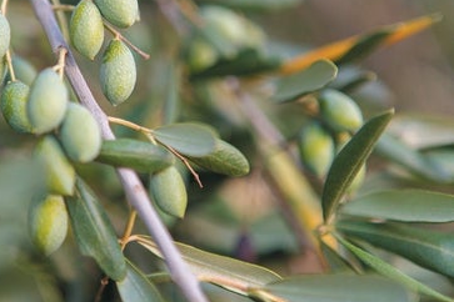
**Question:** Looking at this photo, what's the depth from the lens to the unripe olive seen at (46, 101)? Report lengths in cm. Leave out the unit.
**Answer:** 35.7

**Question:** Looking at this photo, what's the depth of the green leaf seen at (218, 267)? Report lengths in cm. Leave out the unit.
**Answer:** 39.4

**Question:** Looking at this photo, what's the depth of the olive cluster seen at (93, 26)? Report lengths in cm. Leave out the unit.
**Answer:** 38.7

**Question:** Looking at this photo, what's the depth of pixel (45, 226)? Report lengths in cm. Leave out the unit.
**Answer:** 37.5

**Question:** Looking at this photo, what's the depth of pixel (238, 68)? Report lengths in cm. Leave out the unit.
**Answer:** 55.0

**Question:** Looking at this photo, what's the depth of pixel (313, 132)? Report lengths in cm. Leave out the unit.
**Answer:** 48.9

